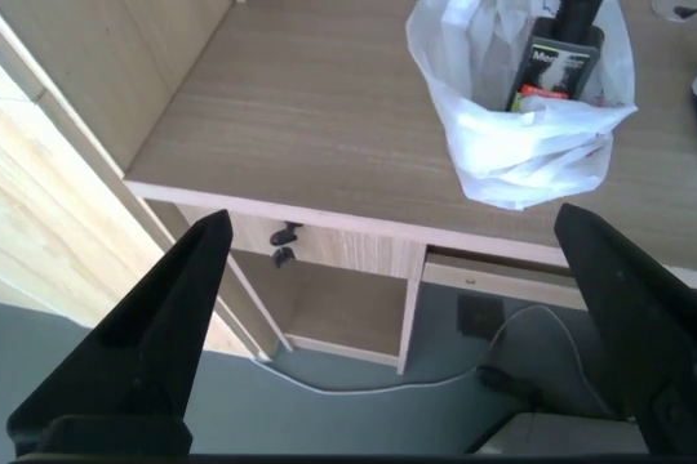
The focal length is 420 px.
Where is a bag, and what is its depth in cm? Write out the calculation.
Position in the image: (531, 155)
Edges: (434, 105), (634, 105)
Span in the image = 634 − 434 = 200 px
Physical span ≈ 16.7 cm
Depth = focal length × physical span / span in the image = 420 × 16.7 / 200 = 35.1 cm
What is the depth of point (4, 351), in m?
1.054
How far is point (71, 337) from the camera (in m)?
1.070
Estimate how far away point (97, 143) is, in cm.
38.6
